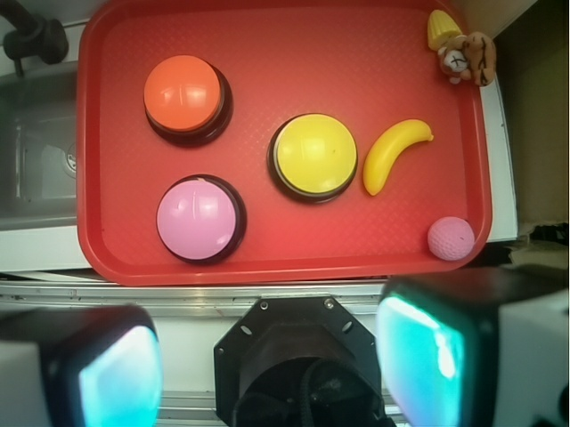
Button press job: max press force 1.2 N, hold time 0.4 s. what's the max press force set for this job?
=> 1.2 N
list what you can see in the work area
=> three push buttons, banana, pink ball, tiger-striped toy, yellow object, tray, sink
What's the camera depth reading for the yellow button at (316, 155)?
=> about 10.2in
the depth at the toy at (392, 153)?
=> about 10.8in
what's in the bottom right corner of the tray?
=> a pink dimpled ball
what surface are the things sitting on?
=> They're on a red plastic tray.
